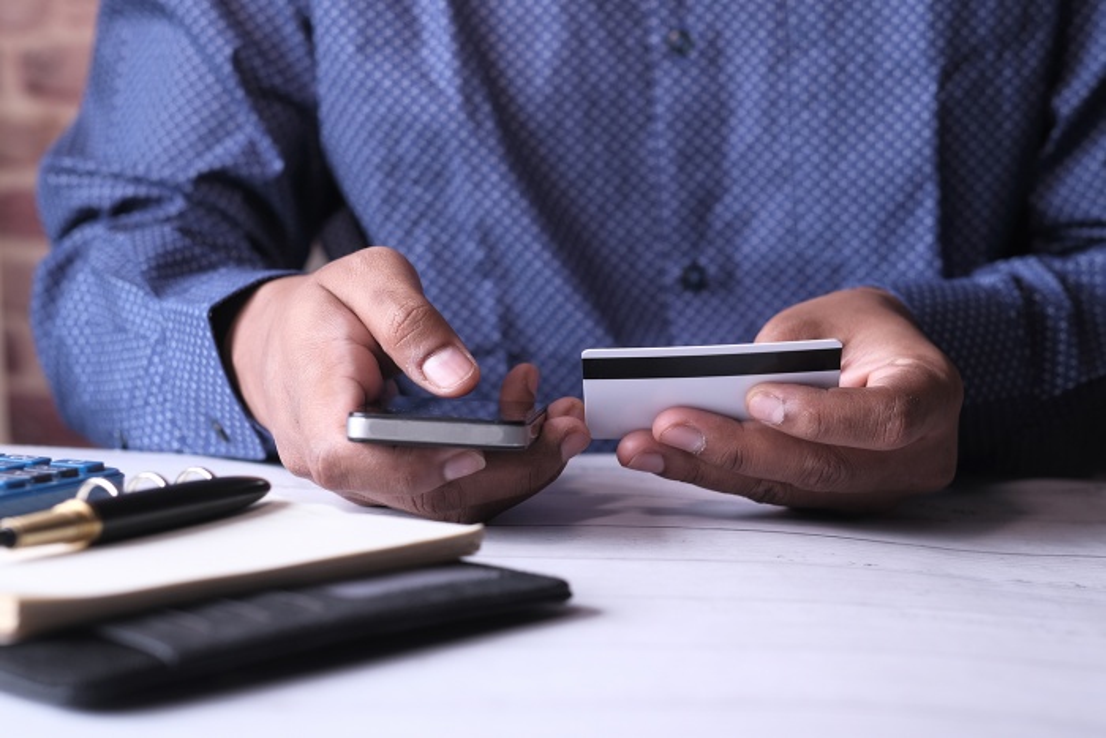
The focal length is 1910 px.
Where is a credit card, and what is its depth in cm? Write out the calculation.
Location: (694, 380)
Edges: (583, 395), (839, 357)
Span in the image = sqrt((839 - 583)^2 + (395 - 357)^2) = 259 px
True span: about 8.7 cm
Depth = focal length * true span / span in the image = 1910 * 8.7 / 259 = 64.2 cm
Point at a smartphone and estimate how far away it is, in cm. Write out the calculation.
Location: (447, 422)
Edges: (346, 422), (542, 422)
Span in the image = 542 - 346 = 196 px
True span: about 6.2 cm
Depth = focal length * true span / span in the image = 1910 * 6.2 / 196 = 60.4 cm
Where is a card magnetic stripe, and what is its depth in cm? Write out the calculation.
Location: (716, 364)
Edges: (583, 370), (839, 361)
Span in the image = sqrt((839 - 583)^2 + (370 - 361)^2) = 256 px
True span: about 8.6 cm
Depth = focal length * true span / span in the image = 1910 * 8.6 / 256 = 64.2 cm
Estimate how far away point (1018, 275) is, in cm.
84.3
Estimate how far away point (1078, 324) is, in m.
0.834
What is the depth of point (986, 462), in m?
0.827
